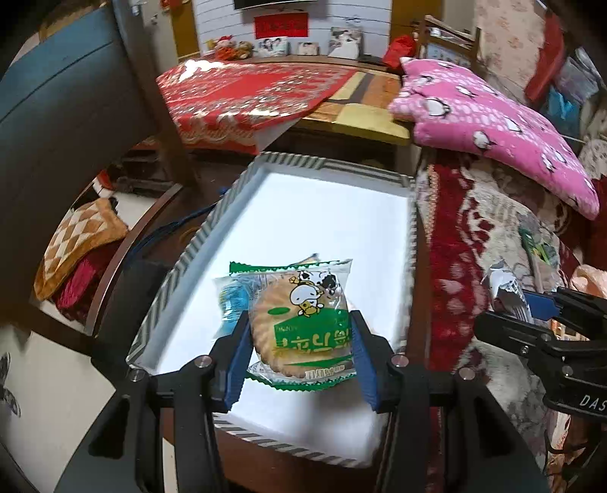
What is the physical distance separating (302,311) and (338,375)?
3.7 cm

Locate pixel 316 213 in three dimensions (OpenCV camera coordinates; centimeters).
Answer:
(1.9, -5.3, 29.2)

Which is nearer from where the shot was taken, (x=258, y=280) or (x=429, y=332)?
(x=258, y=280)

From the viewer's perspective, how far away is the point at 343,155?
0.52 meters

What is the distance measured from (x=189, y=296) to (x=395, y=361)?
0.726 feet

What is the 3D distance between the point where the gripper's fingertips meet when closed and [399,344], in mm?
99

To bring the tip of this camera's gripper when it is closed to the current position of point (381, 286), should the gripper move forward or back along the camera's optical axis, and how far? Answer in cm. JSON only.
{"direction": "forward", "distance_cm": 9.9}

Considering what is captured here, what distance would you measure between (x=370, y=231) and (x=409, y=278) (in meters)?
0.09

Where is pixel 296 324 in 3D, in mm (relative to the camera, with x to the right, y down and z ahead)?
(-2, 30, 100)

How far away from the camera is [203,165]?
0.69 m

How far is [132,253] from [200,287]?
141 millimetres

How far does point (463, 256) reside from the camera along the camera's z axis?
0.26m

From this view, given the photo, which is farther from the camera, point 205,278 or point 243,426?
point 205,278

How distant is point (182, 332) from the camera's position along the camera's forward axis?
209 mm

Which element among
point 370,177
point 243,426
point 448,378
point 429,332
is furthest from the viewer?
point 370,177

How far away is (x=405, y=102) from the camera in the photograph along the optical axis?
38.7 centimetres

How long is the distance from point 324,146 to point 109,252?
0.65m

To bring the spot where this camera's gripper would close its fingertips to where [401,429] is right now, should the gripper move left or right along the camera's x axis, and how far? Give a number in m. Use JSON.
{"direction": "right", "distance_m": 0.027}

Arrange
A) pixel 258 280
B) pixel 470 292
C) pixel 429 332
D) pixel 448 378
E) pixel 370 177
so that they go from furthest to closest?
pixel 370 177 > pixel 470 292 > pixel 429 332 > pixel 258 280 > pixel 448 378

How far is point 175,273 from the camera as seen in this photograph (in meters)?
0.21

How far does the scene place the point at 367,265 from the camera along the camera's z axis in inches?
9.66

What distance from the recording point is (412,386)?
0.06m

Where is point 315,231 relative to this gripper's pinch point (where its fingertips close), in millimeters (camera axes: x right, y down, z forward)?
(17, -63, 145)

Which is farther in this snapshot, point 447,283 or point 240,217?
point 240,217

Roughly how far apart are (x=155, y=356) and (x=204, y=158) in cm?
65.4

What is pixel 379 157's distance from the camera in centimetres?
48.6

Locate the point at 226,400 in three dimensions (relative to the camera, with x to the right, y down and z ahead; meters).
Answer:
(-0.025, 0.048, 0.064)
